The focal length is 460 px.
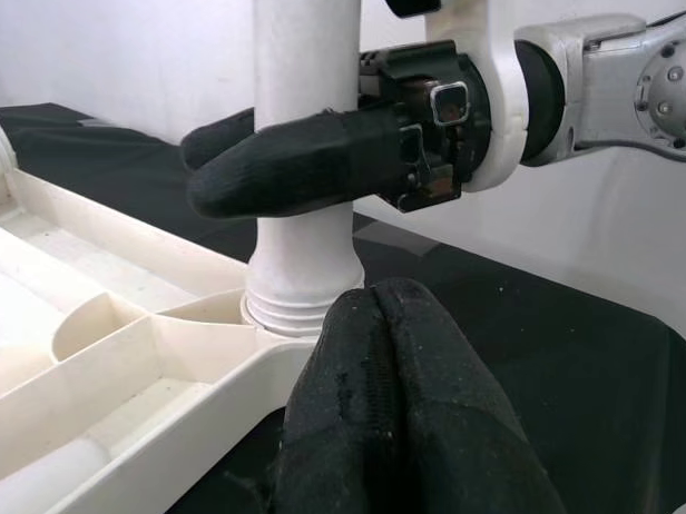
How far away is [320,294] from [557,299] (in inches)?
8.18

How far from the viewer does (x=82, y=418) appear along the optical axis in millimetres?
187

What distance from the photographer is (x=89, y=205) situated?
317 millimetres

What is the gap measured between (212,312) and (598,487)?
189 mm

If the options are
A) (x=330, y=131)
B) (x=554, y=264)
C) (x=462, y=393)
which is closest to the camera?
(x=462, y=393)

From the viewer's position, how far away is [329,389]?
0.209 ft

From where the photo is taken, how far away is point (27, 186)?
35.5cm

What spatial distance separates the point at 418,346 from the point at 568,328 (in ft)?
0.860

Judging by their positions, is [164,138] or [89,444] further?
[164,138]

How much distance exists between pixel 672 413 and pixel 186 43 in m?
0.598

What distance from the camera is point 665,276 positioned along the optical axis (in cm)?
34.3

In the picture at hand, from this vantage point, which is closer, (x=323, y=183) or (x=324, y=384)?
(x=324, y=384)

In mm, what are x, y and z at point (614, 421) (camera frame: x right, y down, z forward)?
(136, 82, 225)

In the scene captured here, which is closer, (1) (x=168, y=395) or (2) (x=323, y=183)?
(2) (x=323, y=183)

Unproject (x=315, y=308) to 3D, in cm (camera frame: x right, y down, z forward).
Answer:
(-1.1, 2.1, 18.7)

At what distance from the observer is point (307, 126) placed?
13.1cm

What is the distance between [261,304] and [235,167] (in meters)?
0.079

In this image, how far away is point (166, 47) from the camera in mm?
580

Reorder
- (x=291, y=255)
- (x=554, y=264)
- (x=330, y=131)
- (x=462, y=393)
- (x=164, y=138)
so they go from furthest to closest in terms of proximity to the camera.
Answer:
1. (x=164, y=138)
2. (x=554, y=264)
3. (x=291, y=255)
4. (x=330, y=131)
5. (x=462, y=393)

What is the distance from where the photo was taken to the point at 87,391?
0.185 metres

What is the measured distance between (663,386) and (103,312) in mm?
299

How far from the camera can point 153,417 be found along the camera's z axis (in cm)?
19.7

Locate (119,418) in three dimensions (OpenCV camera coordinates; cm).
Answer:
(-9.7, 7.0, 19.6)
